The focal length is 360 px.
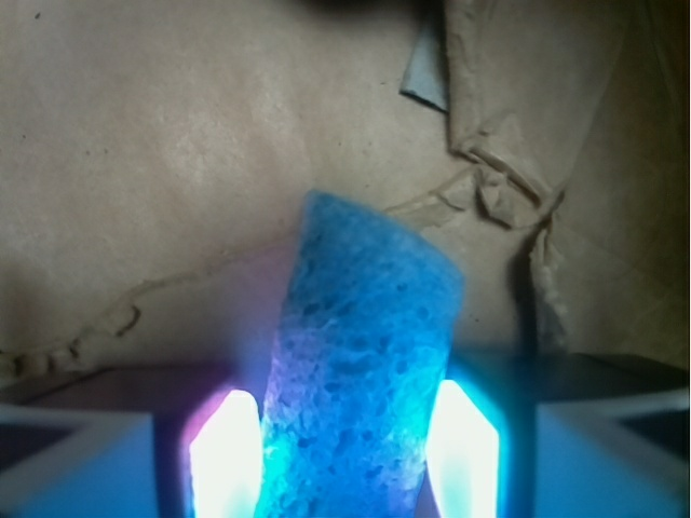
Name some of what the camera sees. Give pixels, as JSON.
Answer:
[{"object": "blue sponge", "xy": [362, 368]}]

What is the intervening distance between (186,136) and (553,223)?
0.284 feet

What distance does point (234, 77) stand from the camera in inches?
3.00

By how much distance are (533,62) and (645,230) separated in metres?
0.050

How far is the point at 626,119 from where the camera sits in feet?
0.267

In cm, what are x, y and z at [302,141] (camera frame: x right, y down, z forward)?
(-0.6, -2.7, 7.9)

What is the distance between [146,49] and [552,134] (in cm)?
9.3

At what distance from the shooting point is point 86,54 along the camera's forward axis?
0.071 metres

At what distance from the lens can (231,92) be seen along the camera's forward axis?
0.252 ft

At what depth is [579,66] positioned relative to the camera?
78mm

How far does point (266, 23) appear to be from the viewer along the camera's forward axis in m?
0.074

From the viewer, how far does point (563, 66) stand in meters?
0.078

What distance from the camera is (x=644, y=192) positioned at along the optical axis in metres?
0.082

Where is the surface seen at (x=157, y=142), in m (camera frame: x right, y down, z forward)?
(-0.038, -0.027, 0.077)
